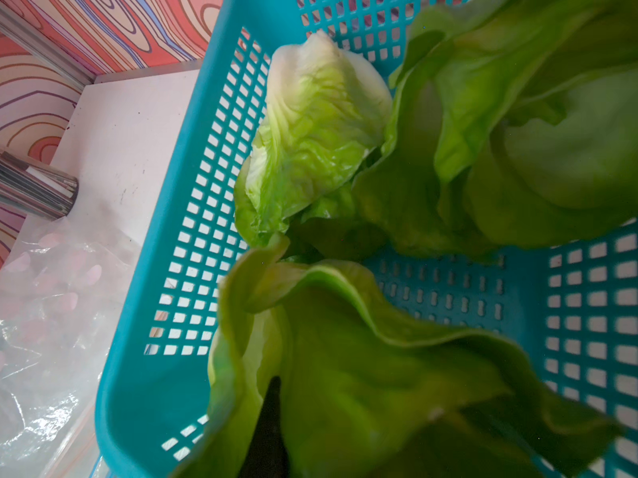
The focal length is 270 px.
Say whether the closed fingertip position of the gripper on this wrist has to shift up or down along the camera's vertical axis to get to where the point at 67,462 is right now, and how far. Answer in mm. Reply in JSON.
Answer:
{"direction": "down", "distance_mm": 193}

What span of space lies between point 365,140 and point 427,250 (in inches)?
2.38

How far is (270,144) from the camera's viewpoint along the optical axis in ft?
0.62

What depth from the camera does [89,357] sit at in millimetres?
309

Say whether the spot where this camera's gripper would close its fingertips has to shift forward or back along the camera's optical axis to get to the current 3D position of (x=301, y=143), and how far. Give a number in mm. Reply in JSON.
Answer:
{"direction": "forward", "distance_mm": 58}

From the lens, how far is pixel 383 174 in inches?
4.89

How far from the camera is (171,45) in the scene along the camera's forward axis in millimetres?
415

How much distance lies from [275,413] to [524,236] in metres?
0.12

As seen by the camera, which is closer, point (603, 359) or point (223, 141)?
point (603, 359)

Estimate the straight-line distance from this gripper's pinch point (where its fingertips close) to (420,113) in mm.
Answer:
110

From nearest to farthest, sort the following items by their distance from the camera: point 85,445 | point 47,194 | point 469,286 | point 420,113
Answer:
point 420,113
point 469,286
point 85,445
point 47,194

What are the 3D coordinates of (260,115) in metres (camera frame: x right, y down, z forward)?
(-0.055, -0.106, 0.242)

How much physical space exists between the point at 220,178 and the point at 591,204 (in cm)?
21.0

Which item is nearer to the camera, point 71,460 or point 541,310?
point 541,310

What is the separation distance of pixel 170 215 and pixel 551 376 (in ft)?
0.79

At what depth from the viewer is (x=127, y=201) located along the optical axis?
1.207 feet

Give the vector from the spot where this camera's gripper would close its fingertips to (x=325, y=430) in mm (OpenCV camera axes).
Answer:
(13, -1, -20)

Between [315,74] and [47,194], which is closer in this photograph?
[315,74]

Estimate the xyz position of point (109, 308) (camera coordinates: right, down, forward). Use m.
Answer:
(-0.275, 0.086, 0.320)

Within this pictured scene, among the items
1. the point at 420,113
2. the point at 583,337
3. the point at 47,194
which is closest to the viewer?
the point at 420,113

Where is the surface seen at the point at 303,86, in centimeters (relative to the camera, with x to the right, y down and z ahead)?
(-1.1, -9.4, 17.8)

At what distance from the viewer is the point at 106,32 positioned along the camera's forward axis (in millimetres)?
427

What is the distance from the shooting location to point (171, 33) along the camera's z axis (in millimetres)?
390

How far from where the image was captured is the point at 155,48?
0.43 metres

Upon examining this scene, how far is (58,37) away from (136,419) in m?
0.70

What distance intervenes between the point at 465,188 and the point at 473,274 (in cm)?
10.3

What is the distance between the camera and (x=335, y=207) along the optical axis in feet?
0.46
